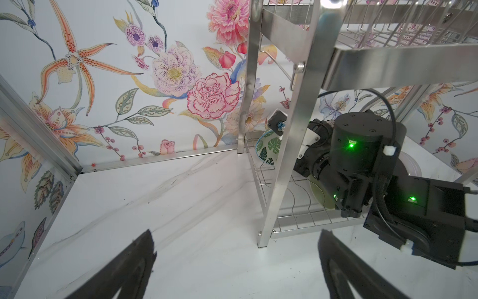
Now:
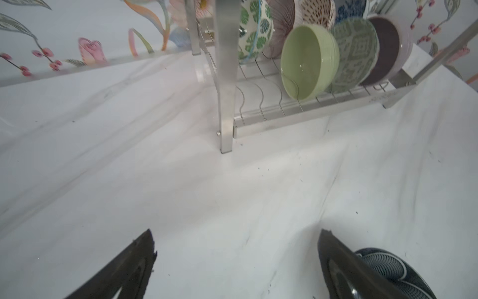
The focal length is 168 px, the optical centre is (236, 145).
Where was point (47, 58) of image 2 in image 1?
[139, 150]
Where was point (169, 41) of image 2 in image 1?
[220, 141]
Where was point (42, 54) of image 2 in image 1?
[136, 148]
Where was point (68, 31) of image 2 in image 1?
[157, 136]
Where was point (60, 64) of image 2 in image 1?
[144, 154]
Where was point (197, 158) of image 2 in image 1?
[237, 250]
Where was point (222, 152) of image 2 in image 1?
[258, 246]
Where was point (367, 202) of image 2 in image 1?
out of view
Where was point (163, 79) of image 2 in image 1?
[215, 173]
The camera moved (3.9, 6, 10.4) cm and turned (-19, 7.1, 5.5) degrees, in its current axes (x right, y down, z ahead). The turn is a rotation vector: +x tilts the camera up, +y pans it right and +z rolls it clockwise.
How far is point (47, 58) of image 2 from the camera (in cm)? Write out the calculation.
In image 1: (139, 150)
Lens distortion: small, but non-square pixels can throw off triangulation
Depth by eye ~ 37.3 cm
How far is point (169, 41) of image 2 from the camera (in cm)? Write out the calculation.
In image 1: (220, 141)
Lens distortion: small, but non-square pixels can throw off triangulation
Depth by eye ~ 44.0 cm
